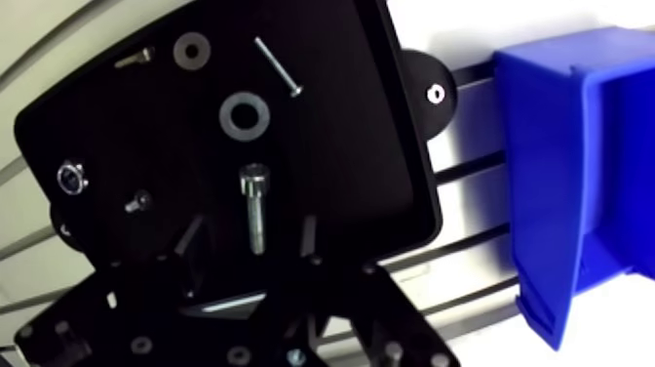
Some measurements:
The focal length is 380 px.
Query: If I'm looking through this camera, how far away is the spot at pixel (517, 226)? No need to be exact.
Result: about 199 mm
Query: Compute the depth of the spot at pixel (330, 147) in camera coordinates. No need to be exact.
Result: about 178 mm
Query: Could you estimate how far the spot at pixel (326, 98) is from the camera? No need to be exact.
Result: about 166 mm
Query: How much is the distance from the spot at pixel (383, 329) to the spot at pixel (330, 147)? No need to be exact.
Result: about 100 mm
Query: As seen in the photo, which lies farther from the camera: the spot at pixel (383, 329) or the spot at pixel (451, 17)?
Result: the spot at pixel (451, 17)
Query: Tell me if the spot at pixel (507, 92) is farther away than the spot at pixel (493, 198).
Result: no
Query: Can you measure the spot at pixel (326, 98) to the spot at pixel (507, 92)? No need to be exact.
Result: about 87 mm
